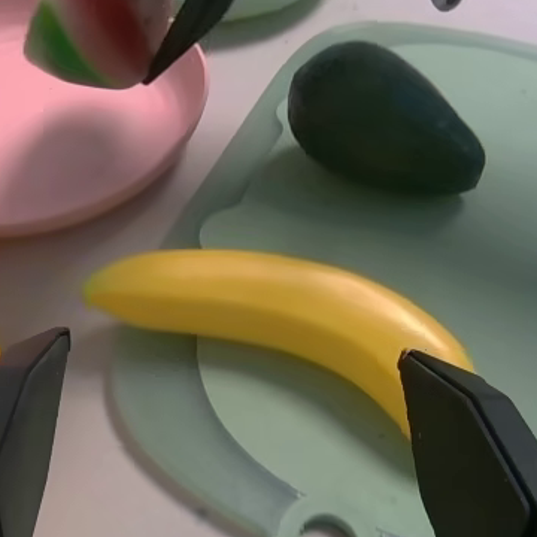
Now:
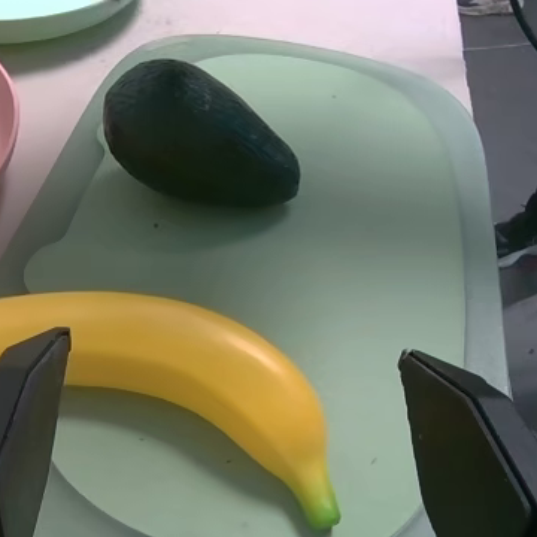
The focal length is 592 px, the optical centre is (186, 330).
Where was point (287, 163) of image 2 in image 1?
[472, 153]
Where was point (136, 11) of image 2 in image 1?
out of view
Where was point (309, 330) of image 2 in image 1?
[477, 323]
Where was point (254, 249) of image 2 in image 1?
[425, 237]
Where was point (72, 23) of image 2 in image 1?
[262, 4]
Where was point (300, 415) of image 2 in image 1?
hidden
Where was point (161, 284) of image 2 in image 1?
[328, 259]
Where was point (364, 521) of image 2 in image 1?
hidden
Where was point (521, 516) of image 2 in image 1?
on the gripper
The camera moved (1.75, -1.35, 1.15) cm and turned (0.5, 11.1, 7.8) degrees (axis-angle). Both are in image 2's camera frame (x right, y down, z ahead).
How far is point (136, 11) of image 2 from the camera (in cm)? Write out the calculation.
Same point in image 1: out of view, so can't triangulate
Depth: about 39.6 cm
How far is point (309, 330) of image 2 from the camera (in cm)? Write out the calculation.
Same point in image 1: (477, 323)
Lens distortion: small
With the camera's turn undone = (477, 323) rotated by (-0.5, -11.1, -7.8) degrees = (343, 299)
Shift in x = 343 - 309 = 34 px
Pixels from centre = 343 - 186 = 157 px
Depth = (focal length * move right - pixels from centre * move ahead) / shift = (592 * 1.75 - 157 * 1.15) / 34 = (1036 - 180.55) / 34 = 855.45 / 34 = 25.2 cm
